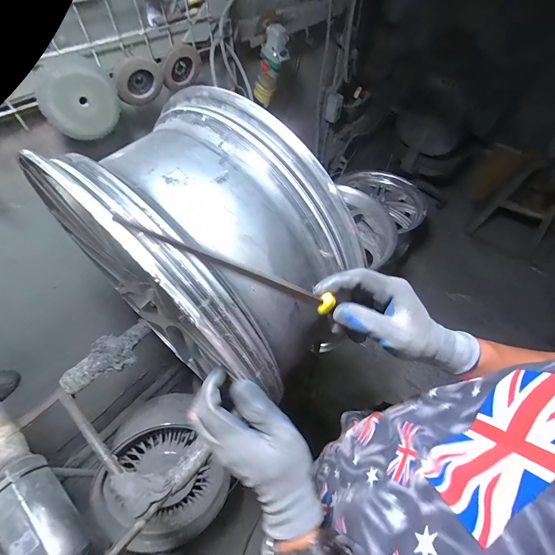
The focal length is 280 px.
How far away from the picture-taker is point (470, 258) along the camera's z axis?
1597 millimetres

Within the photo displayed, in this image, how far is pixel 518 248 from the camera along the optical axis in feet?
4.882

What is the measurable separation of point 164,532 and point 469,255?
1.832m

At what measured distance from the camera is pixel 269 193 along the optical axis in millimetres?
345

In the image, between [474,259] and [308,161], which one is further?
[474,259]

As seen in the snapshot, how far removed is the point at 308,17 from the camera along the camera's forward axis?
79.6 cm

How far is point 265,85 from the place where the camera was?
804 mm

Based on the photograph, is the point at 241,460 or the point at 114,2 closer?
the point at 241,460

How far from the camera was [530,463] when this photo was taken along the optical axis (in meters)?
0.170

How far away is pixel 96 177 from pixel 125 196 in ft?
0.129

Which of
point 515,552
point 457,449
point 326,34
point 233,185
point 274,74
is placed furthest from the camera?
point 326,34

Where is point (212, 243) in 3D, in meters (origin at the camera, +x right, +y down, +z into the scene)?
(-0.070, -0.037, 0.309)

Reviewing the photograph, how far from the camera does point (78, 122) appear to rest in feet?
1.669

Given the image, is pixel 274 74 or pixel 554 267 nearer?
pixel 274 74

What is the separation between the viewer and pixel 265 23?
2.383 feet

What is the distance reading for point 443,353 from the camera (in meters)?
0.301

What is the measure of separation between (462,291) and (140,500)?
1806 mm

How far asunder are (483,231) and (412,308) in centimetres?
162.9

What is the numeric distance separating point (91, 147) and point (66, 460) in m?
1.079

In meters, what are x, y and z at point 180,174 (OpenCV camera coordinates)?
(-0.111, -0.118, 0.328)

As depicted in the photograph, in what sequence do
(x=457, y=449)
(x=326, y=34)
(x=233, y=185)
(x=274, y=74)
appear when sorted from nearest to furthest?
(x=457, y=449), (x=233, y=185), (x=274, y=74), (x=326, y=34)

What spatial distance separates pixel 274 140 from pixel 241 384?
283 mm

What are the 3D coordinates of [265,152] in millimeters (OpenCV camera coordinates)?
(-13, -152, 344)
